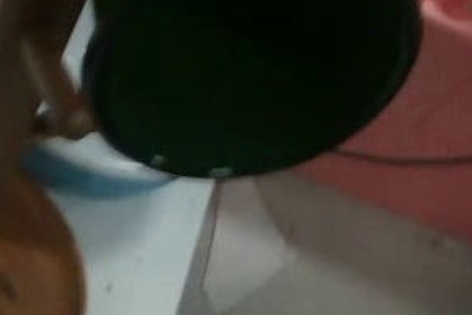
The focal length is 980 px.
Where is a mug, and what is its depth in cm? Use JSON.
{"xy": [249, 57], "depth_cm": 30.8}
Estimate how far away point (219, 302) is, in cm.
122.4
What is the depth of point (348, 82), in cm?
28.7
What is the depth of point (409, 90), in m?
1.116
